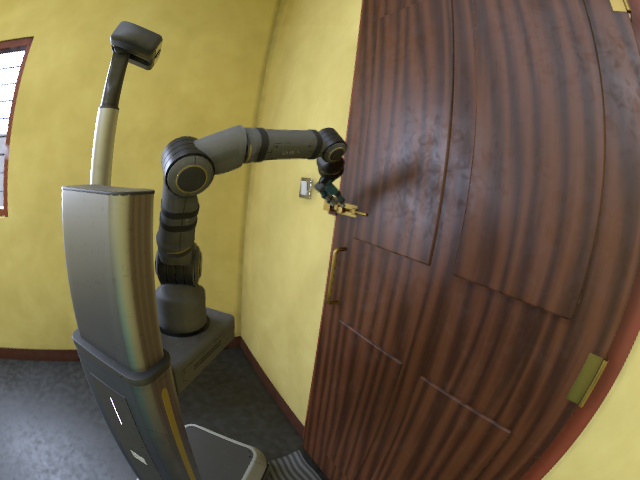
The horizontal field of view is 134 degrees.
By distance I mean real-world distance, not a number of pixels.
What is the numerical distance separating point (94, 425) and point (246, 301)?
1.284m

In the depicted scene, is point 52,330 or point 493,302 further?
point 52,330

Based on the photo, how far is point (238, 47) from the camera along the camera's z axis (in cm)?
139.7

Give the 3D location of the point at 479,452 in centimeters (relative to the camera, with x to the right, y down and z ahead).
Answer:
(36.8, 49.0, 41.8)

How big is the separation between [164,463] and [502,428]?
0.734 metres

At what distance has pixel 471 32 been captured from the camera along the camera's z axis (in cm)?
43.6

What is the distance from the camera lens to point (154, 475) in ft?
1.375

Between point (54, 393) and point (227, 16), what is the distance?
8.500 feet

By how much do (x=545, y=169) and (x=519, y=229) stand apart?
123 millimetres

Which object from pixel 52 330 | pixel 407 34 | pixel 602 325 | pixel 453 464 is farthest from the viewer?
pixel 52 330

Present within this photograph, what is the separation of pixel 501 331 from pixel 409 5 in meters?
0.884

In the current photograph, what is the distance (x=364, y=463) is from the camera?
740 mm

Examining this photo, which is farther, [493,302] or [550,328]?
[493,302]

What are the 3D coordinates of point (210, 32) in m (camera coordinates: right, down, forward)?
(-0.685, -1.297, 1.268)

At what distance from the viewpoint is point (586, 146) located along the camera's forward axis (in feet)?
0.935

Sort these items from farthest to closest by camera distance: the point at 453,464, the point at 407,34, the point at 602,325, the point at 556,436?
1. the point at 407,34
2. the point at 453,464
3. the point at 556,436
4. the point at 602,325

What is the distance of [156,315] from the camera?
0.391m

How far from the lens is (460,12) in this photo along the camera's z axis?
44.3 centimetres

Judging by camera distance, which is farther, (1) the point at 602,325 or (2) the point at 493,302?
(2) the point at 493,302

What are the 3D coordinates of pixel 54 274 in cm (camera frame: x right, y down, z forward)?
(-160.2, 20.8, 108.6)

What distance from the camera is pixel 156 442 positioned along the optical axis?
37.0 cm

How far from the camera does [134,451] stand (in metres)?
0.407

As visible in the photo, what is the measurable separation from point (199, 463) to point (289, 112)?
159.5 centimetres
